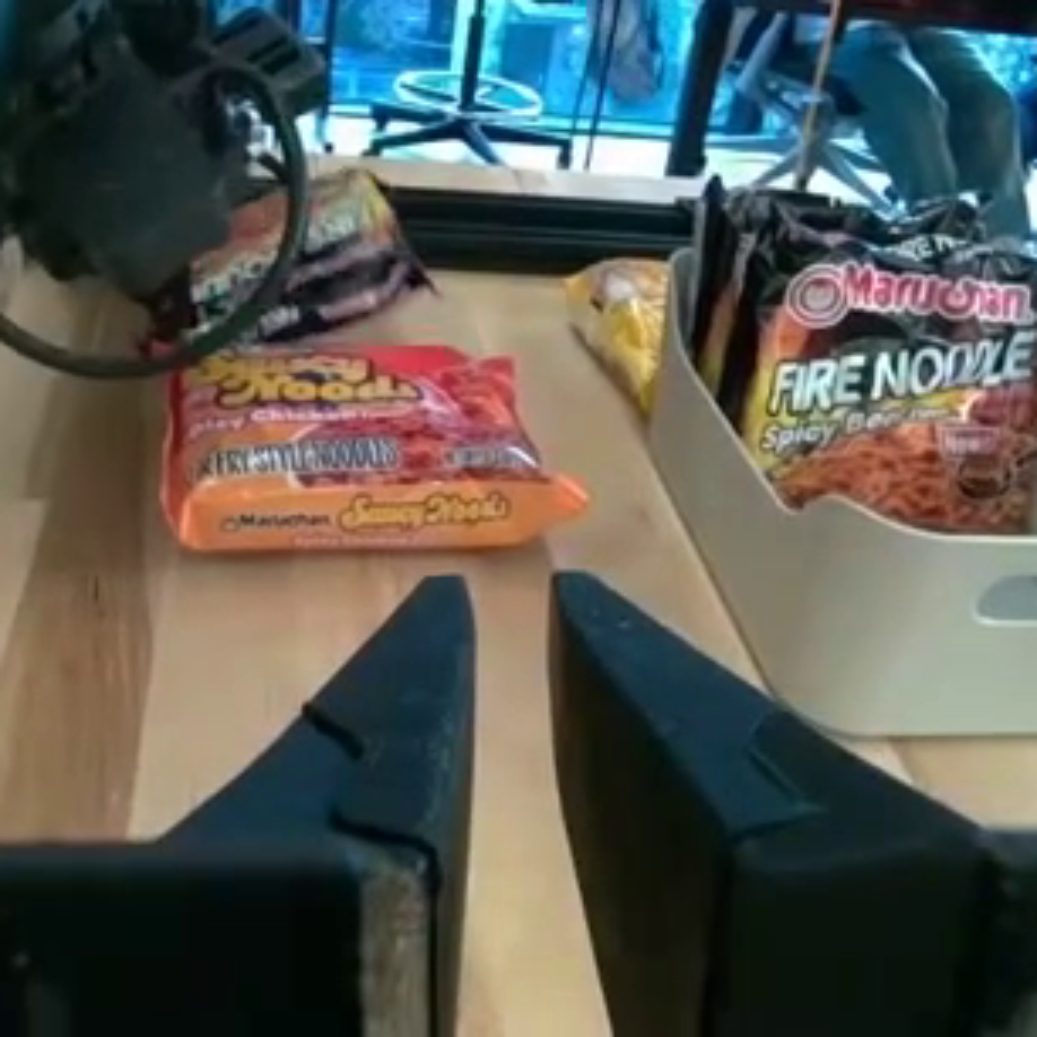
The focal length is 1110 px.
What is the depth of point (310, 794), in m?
0.063
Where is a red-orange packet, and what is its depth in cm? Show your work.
Position in the image: (347, 445)
Edges: (166, 450), (532, 443)
Apparent size = √((532 - 166)² + (450 - 443)²) = 366 px
Real size ≈ 12.7 cm
Depth = focal length × real size / apparent size = 1110 × 12.7 / 366 = 38.5 cm
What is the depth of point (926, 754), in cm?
33.1
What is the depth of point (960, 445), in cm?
40.2
